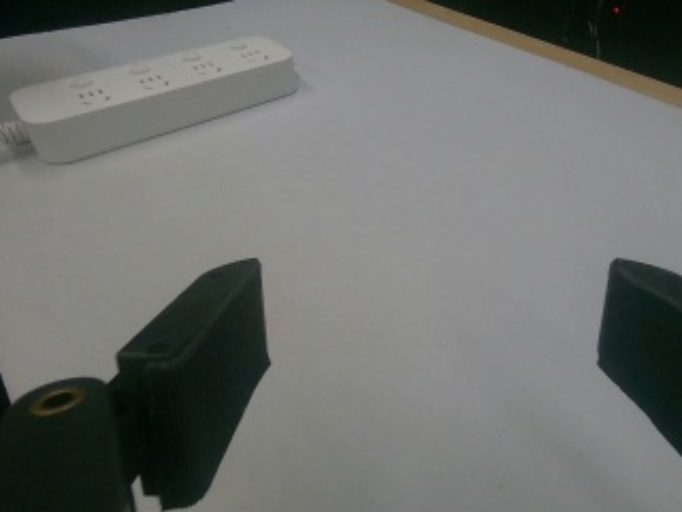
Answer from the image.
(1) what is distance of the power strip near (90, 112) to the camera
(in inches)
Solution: It's 12.2 in away.
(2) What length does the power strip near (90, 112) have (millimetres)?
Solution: around 194 mm
